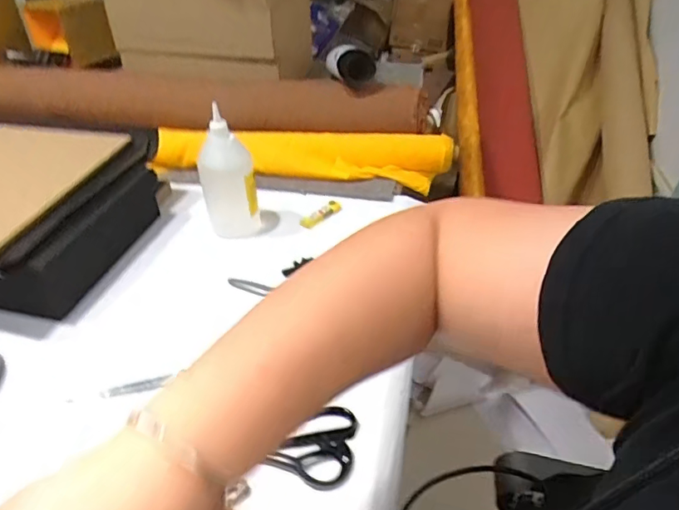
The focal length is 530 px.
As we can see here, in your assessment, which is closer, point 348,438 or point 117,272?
point 348,438

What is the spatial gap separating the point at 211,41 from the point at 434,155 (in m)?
0.647

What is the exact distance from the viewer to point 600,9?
1490 millimetres

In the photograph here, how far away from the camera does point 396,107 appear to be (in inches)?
37.57

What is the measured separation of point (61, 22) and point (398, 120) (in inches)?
35.75

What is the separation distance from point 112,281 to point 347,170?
424 mm

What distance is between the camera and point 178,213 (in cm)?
86.3

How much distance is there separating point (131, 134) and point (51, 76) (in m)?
0.377

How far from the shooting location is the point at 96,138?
803 millimetres

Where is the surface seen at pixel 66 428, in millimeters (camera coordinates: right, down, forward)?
(-288, 183, 558)

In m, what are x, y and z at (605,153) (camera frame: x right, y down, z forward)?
(0.988, -0.378, 1.964)

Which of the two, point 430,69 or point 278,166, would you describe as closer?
point 278,166

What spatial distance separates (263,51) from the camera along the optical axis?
119.8 cm

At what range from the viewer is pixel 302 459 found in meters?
0.500

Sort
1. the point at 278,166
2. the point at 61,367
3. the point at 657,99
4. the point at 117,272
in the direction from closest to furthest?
the point at 61,367 → the point at 117,272 → the point at 278,166 → the point at 657,99

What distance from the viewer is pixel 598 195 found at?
2085 millimetres

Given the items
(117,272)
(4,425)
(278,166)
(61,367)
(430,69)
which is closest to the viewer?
(4,425)

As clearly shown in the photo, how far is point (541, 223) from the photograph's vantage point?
0.327 meters

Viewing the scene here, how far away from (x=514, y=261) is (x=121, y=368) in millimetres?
483

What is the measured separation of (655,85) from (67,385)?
1703 mm

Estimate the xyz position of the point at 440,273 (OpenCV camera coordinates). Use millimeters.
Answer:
(64, 12, 334)

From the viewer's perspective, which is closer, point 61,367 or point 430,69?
point 61,367

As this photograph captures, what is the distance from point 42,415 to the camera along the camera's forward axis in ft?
1.853
